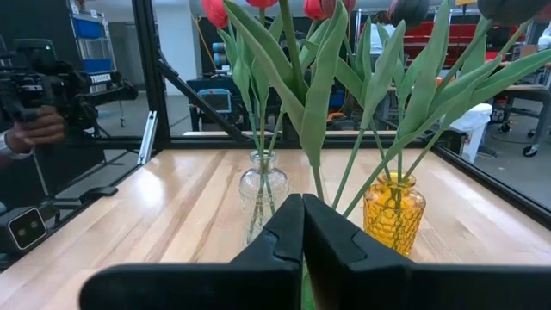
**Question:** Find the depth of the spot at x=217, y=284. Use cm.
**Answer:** 3.5

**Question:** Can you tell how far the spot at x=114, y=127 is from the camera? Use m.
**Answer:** 4.037

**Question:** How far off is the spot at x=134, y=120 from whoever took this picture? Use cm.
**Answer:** 430.2

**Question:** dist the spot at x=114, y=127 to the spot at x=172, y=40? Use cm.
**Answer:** 191.6

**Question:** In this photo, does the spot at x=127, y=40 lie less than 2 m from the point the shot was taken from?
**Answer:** No.

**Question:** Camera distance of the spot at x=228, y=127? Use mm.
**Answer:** 736

